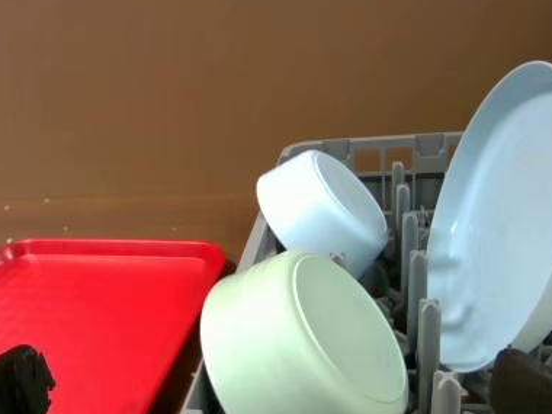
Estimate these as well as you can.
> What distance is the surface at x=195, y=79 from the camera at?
59.4 cm
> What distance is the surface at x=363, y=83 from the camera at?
56.4 cm
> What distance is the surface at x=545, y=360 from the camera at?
32.3 cm
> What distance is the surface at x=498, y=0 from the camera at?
50.1 cm
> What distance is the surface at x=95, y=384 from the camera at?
35.4 cm
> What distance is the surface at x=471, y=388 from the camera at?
30.4 cm
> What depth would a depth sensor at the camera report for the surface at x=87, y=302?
45.0 cm
